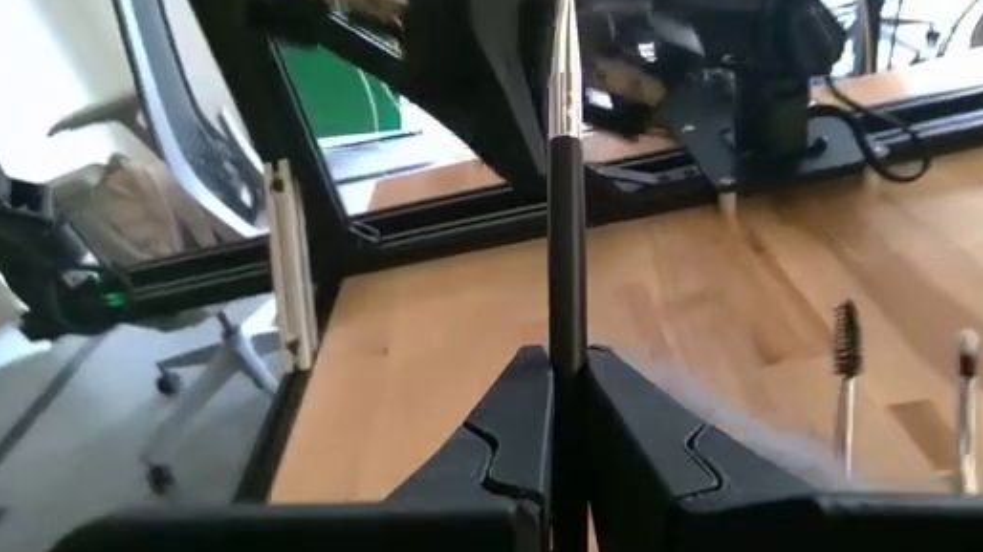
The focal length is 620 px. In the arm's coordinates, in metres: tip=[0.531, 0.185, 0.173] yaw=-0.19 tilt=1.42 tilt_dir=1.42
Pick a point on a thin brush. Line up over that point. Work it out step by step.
Thin brush: at (563, 148)
Going straight down, the gripper lands at: (574, 369)
Offset right in the picture ≈ 0.007 m
Offset up in the picture ≈ 0.012 m
Picture right, in the arm's axes = (cos(yaw), sin(yaw)) = (cos(-0.19), sin(-0.19)) = (0.982, -0.189)
Picture up, in the arm's axes = (-sin(yaw), cos(yaw)) = (0.189, 0.982)
Move = offset right · picture right + offset up · picture up = 0.007 · (0.982, -0.189) + 0.012 · (0.189, 0.982) = (0.009, 0.010) m
New position = tip + move = (0.531, 0.185) + (0.009, 0.010) = (0.540, 0.195) m
Distance to move = √(0.009² + 0.010²) = 0.013 m
Already lined up (within 0.02 m)? 0.013 < 0.02, so yes
